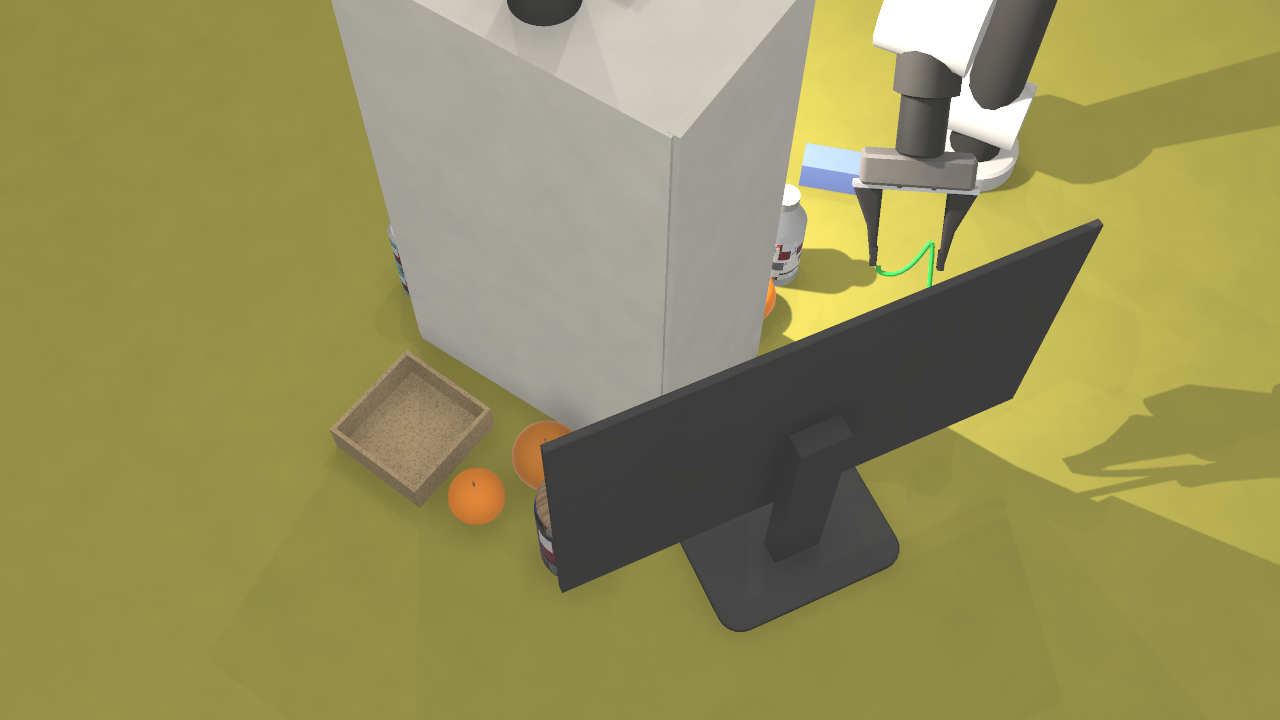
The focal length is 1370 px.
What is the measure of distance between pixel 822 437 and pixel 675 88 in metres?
0.392

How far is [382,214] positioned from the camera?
173.2 cm

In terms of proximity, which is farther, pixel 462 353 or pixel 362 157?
pixel 362 157

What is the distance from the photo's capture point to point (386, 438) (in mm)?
1575

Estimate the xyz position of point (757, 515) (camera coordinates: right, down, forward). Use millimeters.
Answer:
(131, 173, 1523)

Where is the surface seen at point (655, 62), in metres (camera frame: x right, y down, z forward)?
(0.012, -0.228, 1.046)

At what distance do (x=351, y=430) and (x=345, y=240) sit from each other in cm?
27.4

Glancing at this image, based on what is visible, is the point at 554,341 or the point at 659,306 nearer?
the point at 659,306

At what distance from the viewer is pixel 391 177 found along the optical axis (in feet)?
4.426

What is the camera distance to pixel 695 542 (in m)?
1.507

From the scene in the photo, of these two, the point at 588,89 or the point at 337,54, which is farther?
the point at 337,54

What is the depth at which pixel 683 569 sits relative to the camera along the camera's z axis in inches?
59.13

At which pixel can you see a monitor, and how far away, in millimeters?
(800, 440), 1269 millimeters

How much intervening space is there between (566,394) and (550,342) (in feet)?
0.332

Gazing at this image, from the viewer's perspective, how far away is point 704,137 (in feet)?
3.463

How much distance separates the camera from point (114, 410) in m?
1.594

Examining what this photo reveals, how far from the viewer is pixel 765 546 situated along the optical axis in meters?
1.505

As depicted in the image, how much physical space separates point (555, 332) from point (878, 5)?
810 millimetres
